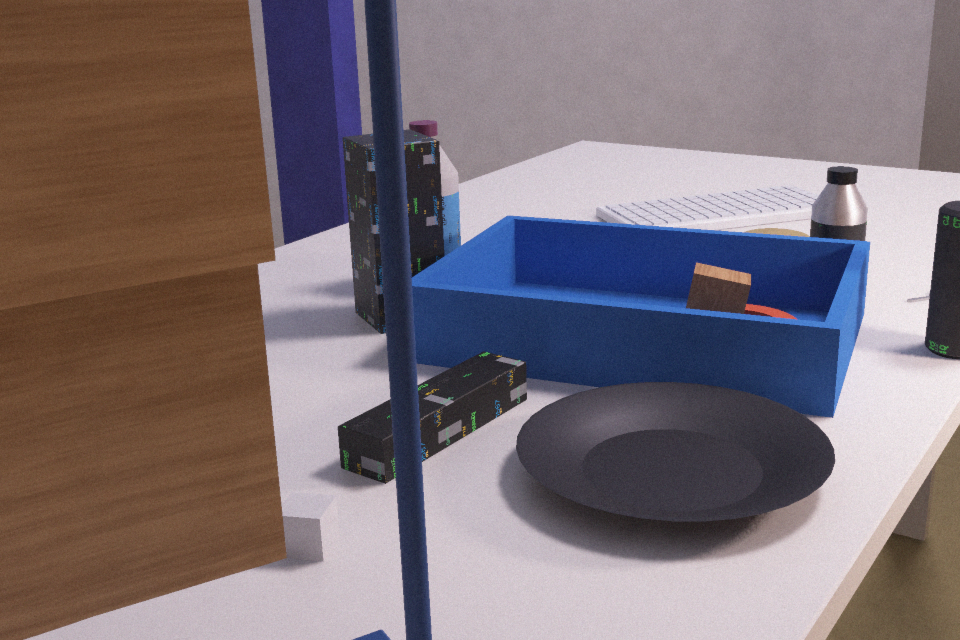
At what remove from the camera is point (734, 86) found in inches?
144.81

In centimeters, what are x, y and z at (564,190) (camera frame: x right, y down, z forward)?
(12.5, -19.2, 166.4)

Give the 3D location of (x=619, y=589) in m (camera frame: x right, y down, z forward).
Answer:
(0.084, 0.162, 0.675)

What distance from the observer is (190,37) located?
1.304 feet

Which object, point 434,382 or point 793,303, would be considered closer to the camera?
point 434,382

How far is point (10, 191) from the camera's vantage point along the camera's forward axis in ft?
1.25

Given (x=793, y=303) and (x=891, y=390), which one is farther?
(x=793, y=303)

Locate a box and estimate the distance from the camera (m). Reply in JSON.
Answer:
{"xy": [440, 413], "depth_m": 0.849}

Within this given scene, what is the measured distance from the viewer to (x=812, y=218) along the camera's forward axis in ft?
3.82

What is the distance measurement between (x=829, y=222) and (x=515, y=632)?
0.67 m

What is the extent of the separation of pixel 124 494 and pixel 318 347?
624 millimetres

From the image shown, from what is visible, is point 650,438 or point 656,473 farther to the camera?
point 650,438

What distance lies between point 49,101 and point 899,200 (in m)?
1.37

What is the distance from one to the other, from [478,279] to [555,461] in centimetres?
36.5

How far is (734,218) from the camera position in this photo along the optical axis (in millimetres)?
1428

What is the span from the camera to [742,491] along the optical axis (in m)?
0.78

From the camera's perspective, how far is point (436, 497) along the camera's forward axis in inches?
31.11

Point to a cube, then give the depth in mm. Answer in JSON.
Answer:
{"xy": [718, 289], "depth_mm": 980}

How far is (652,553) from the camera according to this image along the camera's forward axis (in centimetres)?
71.2
